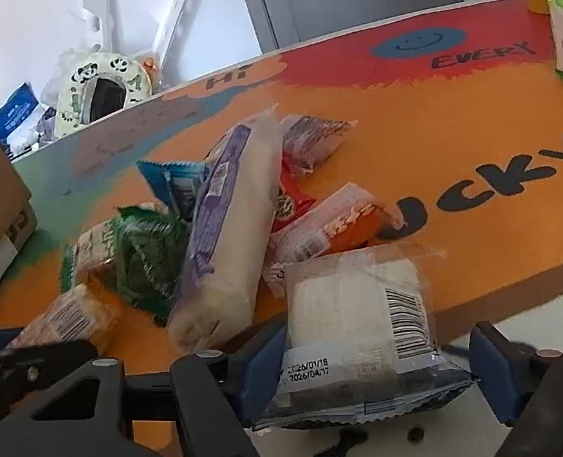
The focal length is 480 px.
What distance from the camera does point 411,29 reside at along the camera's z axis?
47.5 centimetres

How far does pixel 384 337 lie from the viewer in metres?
0.123

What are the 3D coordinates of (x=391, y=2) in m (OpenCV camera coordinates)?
(0.417, -0.924, 1.772)

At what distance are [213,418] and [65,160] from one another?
505 millimetres

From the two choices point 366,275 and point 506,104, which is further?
point 506,104

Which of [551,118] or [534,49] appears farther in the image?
[534,49]

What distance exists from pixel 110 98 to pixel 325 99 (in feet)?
5.080

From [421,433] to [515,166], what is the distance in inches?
6.13

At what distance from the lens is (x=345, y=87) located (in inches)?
15.33

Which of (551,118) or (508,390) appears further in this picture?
(551,118)

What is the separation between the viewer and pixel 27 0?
1687 mm

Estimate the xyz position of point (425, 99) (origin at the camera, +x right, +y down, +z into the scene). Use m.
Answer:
(0.101, -0.093, 0.325)

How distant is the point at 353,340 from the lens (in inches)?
4.93

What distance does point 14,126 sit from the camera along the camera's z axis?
188.7 centimetres

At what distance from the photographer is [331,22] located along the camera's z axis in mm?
1823

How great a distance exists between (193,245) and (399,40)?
35.8cm

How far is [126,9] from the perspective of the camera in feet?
5.736

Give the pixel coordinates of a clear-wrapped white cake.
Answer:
(358, 321)
